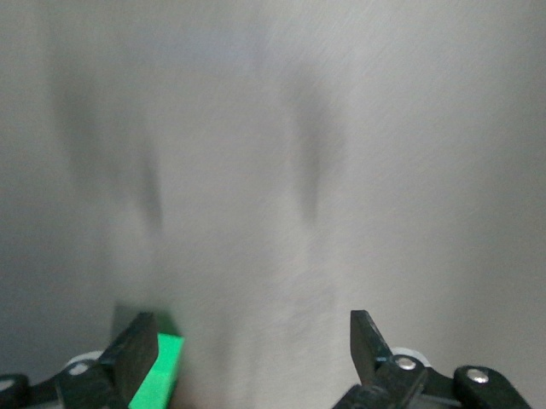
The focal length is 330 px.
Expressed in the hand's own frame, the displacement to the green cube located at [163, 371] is 54 mm left, 33 mm down and 21 mm forward.
